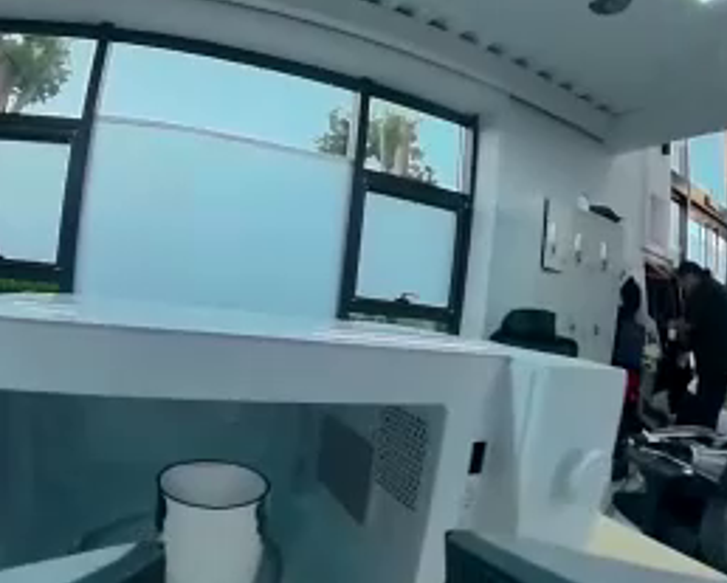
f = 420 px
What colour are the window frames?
Black
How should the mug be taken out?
Grip it securely and keep it upright while drawing it straight out, in case it is hot or full.
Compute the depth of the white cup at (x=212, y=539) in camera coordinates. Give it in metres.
0.2m
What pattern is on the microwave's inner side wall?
A grid of small holes
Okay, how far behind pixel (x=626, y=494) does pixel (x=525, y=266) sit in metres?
1.3m
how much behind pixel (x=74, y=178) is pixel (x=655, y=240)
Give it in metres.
1.7m
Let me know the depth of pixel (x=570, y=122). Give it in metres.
3.2m
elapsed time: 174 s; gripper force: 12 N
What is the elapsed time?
174 s
